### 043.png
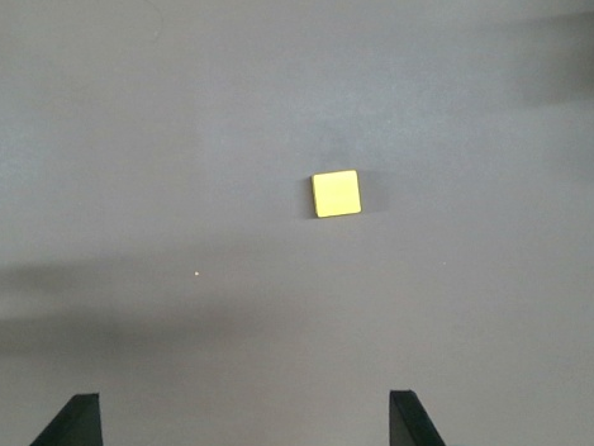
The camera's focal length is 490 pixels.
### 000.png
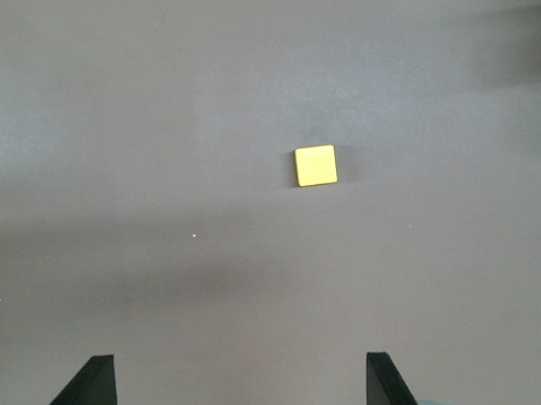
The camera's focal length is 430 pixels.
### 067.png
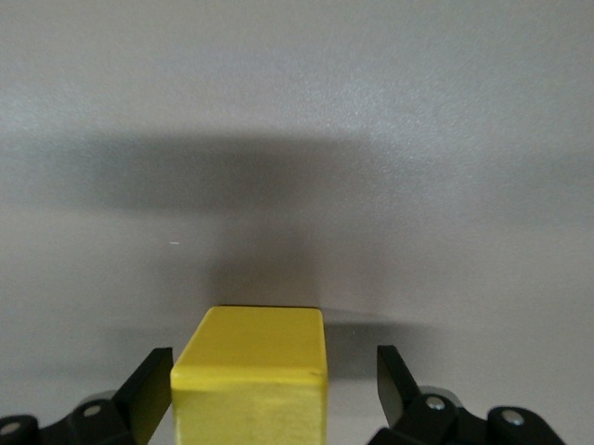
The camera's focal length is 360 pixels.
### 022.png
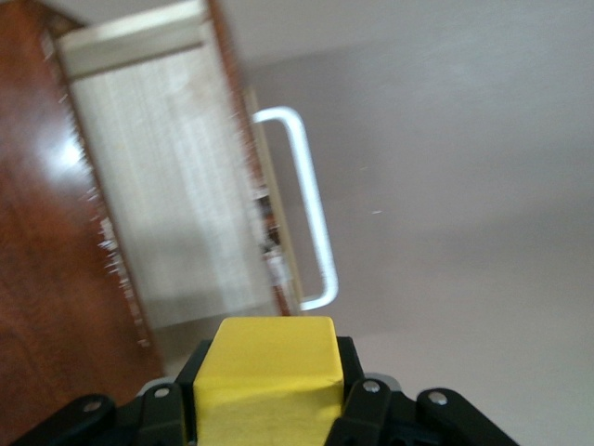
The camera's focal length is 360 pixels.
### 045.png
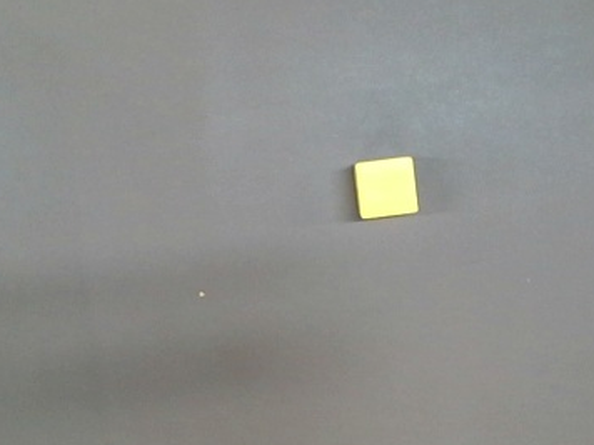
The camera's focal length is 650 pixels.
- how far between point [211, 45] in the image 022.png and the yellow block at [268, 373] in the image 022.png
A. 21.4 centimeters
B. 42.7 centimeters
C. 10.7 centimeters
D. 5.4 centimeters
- A.
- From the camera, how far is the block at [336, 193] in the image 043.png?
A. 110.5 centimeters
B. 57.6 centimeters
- B.
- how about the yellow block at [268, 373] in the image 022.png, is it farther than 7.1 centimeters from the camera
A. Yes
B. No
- A.
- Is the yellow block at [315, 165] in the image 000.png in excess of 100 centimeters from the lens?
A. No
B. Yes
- A.
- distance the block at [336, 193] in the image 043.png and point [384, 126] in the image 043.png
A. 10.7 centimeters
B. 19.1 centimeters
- A.
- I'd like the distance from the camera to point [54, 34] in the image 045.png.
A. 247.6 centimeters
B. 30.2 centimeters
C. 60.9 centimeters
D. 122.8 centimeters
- C.
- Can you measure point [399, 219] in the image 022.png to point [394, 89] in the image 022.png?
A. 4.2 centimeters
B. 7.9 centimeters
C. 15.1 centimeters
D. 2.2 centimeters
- C.
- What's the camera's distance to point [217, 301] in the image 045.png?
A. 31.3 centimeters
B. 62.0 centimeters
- B.
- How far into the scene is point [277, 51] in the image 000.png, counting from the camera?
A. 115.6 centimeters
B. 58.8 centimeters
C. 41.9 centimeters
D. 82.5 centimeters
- B.
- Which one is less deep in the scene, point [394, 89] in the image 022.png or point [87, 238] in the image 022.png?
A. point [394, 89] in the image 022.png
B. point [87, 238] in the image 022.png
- B.
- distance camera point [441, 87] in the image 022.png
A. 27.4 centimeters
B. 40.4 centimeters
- B.
